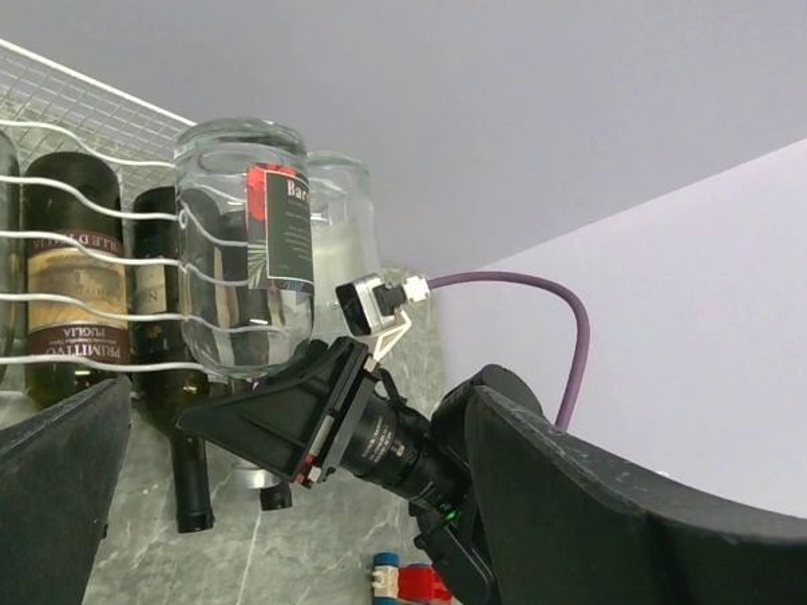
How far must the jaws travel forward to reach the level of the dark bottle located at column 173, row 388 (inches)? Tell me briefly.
6.8 inches in the pointing direction.

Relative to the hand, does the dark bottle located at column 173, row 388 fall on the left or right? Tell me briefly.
Easy: left.

